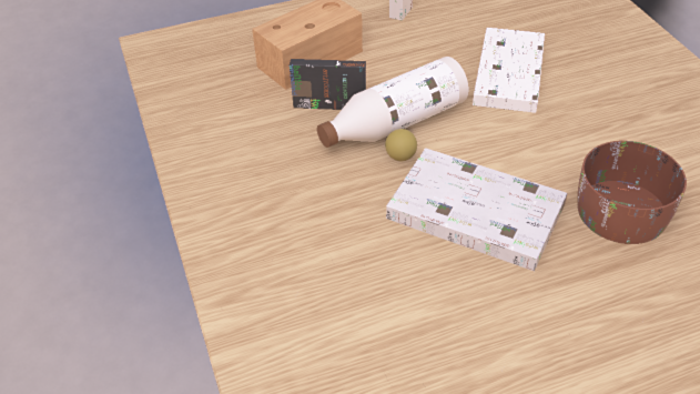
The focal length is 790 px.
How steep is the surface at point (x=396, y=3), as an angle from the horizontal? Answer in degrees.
90 deg
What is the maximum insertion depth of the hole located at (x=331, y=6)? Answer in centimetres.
0.5 centimeters
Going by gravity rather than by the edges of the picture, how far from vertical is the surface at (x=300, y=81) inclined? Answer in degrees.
0 deg
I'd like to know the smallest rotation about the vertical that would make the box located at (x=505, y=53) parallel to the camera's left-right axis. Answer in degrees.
77 deg
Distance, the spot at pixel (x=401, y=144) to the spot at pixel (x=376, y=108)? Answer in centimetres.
5.5 centimeters
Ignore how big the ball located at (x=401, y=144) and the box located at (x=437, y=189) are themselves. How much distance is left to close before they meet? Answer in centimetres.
1.0 centimeters
